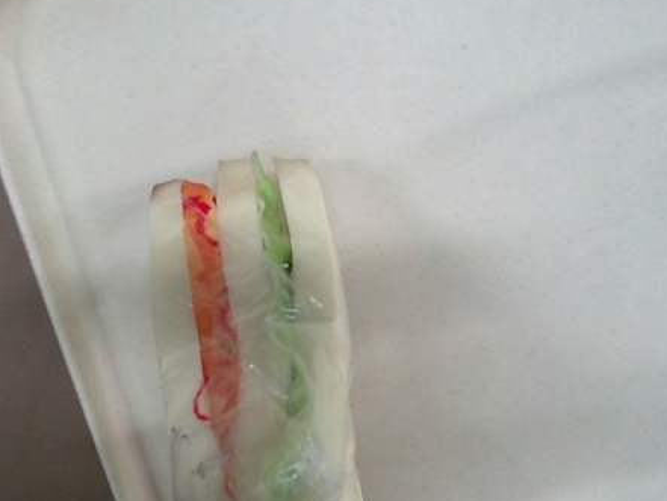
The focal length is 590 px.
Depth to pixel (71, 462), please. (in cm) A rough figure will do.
roughly 23cm
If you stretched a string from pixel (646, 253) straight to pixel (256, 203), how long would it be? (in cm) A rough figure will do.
roughly 13cm
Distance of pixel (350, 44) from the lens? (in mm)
roughly 192mm
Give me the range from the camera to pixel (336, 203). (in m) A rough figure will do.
roughly 0.20m
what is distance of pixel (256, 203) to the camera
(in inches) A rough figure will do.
roughly 6in
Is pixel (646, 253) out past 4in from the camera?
yes
